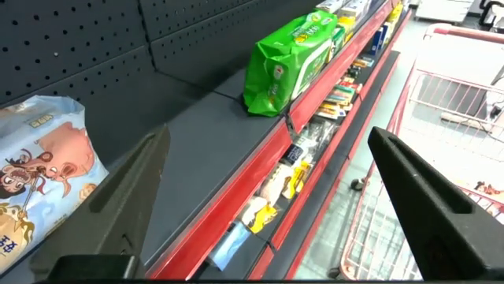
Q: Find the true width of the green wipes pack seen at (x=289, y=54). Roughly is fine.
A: I'd estimate 10 cm.
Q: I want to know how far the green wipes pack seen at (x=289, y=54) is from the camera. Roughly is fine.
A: I'd estimate 33 cm.
